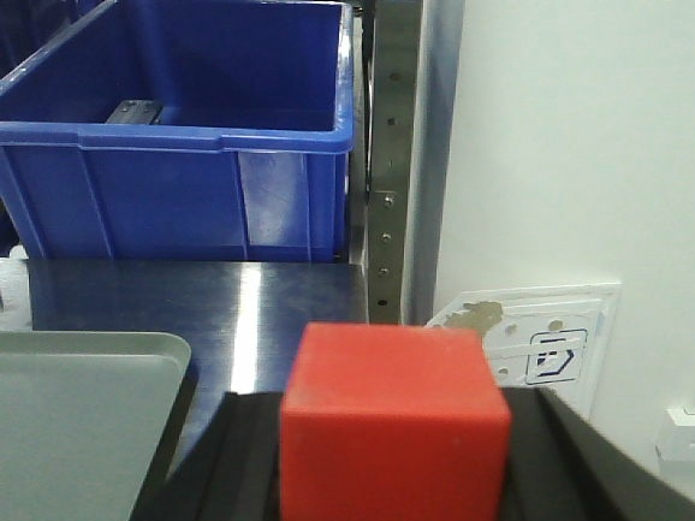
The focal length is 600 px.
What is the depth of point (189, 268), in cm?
59.1
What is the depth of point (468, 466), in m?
0.090
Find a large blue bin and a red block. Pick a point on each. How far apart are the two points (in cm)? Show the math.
Large blue bin: at (238, 175), depth ~ 55.9 cm
Red block: at (397, 414), depth ~ 8.7 cm
Offset across the image ~ 17.5 cm
Depth offset = 55.9 - 8.7 = 47.2 cm
Distance = sqrt(offset across the image**2 + depth offset**2) = sqrt(17.5**2 + 47.2**2) = 50.3 cm
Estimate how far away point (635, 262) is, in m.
0.890
